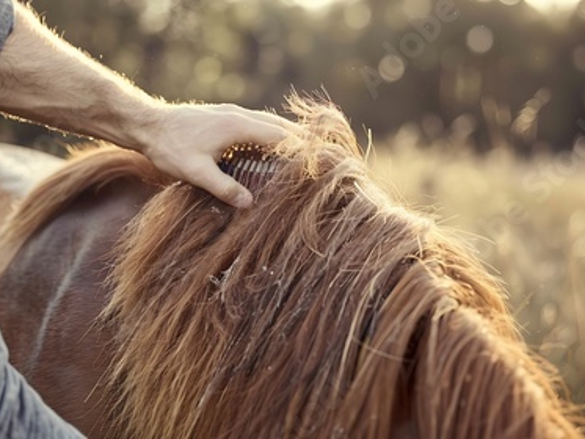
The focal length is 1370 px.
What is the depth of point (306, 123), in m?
1.719
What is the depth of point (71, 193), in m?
1.960
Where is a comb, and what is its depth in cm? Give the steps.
Position in the image: (248, 165)
Endpoints: (223, 154), (273, 173)
Span in the image = √((273 − 223)² + (173 − 154)²) = 53 px
Actual span ≈ 6.5 cm
Distance = focal length × actual span / span in the image = 1370 × 6.5 / 53 = 168.0 cm
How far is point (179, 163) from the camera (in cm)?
167.3
